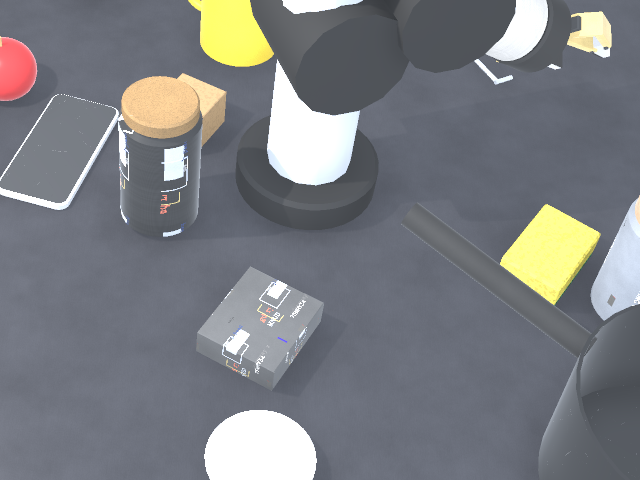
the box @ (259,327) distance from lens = 35.7 inches
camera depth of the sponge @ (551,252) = 39.2 inches
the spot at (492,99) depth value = 46.5 inches
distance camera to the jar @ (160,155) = 35.9 inches
